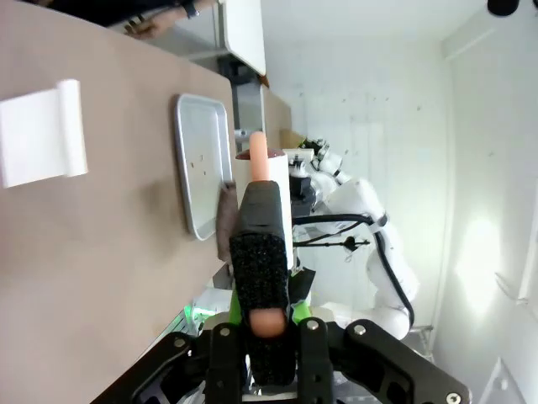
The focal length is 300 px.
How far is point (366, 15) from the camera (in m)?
2.741
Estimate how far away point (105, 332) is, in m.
0.421
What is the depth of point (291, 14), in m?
2.860
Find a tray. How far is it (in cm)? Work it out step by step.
Position in the image: (203, 145)
Endpoints: (198, 96), (210, 235)
Size in pixels = sqrt((210 - 198)^2 + (235 - 96)^2) = 140 px
True size ≈ 37.3 cm
Depth = focal length * true size / size in pixels = 300 * 37.3 / 140 = 79.9 cm
